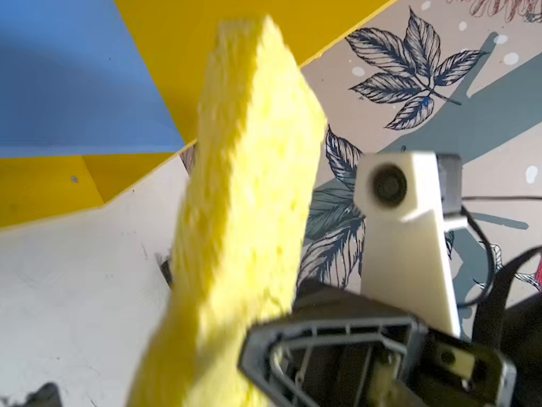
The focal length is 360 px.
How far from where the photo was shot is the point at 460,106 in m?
0.61

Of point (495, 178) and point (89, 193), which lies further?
point (495, 178)

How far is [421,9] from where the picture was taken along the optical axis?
2.004ft

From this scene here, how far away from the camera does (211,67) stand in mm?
96

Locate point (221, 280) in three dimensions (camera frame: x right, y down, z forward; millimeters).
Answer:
(-14, 19, 95)

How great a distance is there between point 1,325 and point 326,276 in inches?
21.60

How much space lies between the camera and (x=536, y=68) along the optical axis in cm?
58.3

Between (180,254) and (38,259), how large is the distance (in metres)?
0.31

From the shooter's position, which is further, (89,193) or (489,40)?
(489,40)

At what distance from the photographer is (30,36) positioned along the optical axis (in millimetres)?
232

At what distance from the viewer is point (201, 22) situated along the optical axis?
0.36 metres

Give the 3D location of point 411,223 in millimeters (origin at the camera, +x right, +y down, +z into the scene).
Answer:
(67, 9, 190)

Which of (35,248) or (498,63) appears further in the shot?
(498,63)

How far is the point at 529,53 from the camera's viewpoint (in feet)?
1.91

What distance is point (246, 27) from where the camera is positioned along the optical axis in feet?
0.30

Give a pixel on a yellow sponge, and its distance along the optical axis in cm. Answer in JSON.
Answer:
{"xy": [236, 235], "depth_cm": 9.9}

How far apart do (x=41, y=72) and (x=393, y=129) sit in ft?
1.82

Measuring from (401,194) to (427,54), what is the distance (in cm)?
51.8
